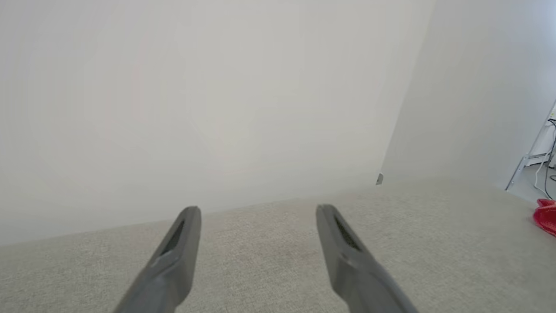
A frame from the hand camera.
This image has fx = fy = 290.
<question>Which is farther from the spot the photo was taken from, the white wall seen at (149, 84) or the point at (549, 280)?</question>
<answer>white wall seen at (149, 84)</answer>
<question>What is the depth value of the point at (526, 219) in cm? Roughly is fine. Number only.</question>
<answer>42</answer>
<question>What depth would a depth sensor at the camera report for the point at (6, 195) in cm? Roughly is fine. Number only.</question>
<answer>34</answer>
